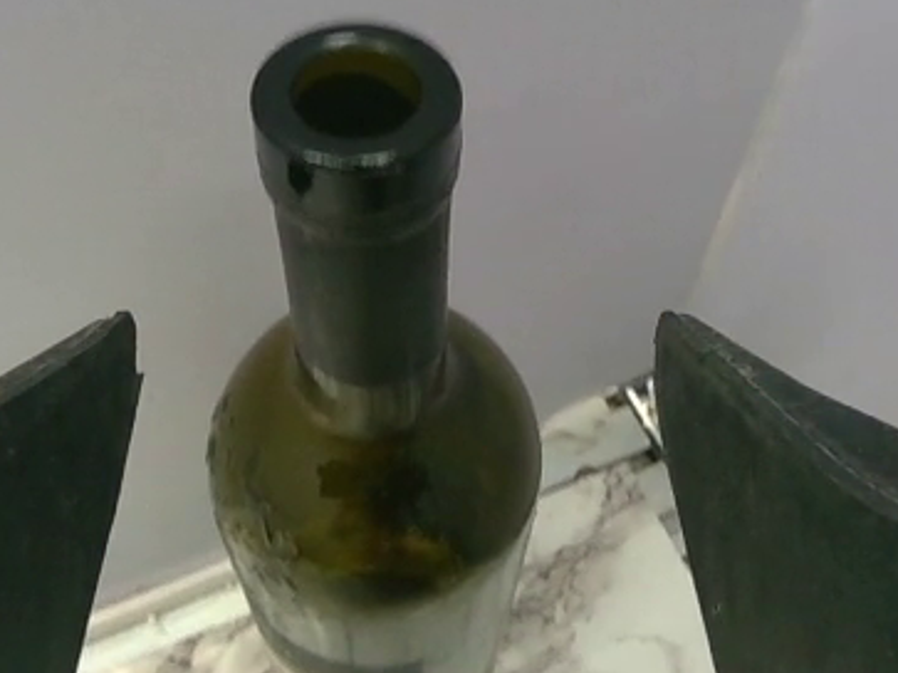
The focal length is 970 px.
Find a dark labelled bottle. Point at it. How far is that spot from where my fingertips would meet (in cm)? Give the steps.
Where the fingertips would meet: pixel (392, 342), depth ≈ 14.9 cm
Dark labelled bottle: pixel (377, 431), depth ≈ 18.1 cm
Forward = object depth - fingertip depth = 18.1 - 14.9 = 3.2 cm
Right of the fingertips ≈ -0.4 cm
Down from the fingertips ≈ 2.1 cm
Straight-line distance = sqrt(forward^2 + right^2 + down^2) = sqrt(3.2^2 + (-0.4)^2 + 2.1^2) = 3.8 cm
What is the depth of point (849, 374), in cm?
32.8
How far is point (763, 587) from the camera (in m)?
0.100
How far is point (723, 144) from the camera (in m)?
0.327
